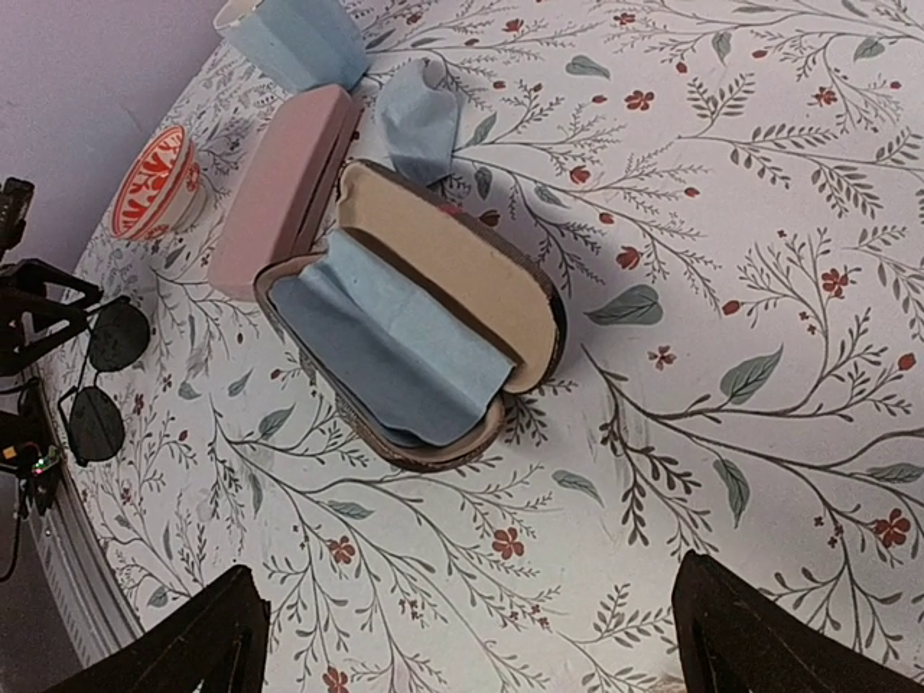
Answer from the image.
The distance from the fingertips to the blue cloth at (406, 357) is 14.8 centimeters.
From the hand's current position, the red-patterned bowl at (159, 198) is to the left.
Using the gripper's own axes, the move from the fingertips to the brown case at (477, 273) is 0.5 centimeters right, 2.5 centimeters up and 14.1 centimeters forward.
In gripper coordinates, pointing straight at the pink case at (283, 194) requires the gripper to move up.
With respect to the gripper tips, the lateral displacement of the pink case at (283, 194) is 11.5 centimeters left.
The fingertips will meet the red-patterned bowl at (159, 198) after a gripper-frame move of 24.0 centimeters left, 5.2 centimeters up and 28.3 centimeters forward.
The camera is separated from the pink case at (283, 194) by 29.0 centimeters.
